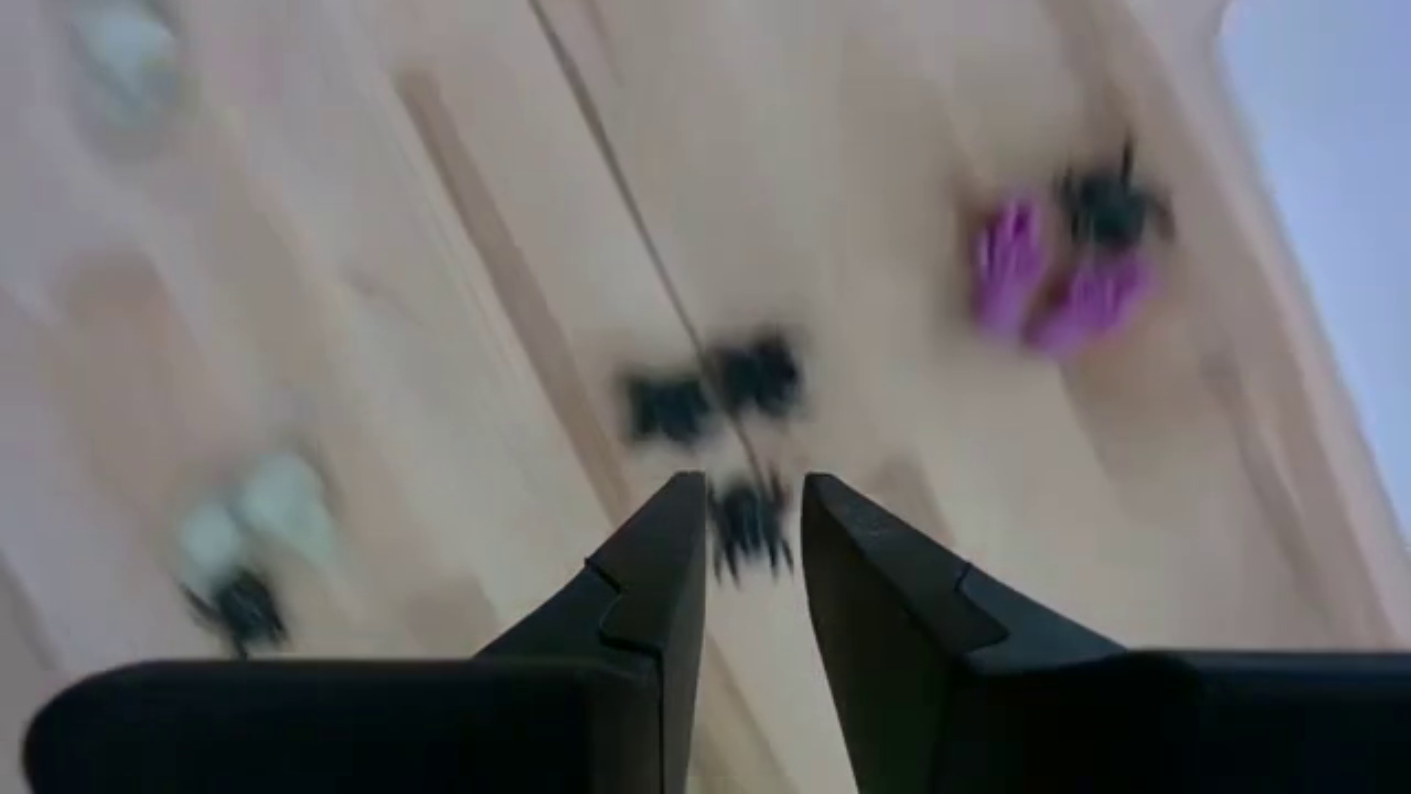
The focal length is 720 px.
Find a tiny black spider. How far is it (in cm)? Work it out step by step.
Position in the image: (757, 371)
Edge pixels: (721, 393), (799, 368)
Size in the image = √((799 - 721)² + (393 - 368)²) = 82 px
Actual size ≈ 2.2 cm
Distance = focal length · actual size / size in the image = 720 · 2.2 / 82 = 19.3 cm
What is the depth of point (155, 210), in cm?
20.2
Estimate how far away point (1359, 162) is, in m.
0.181
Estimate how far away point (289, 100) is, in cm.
19.7
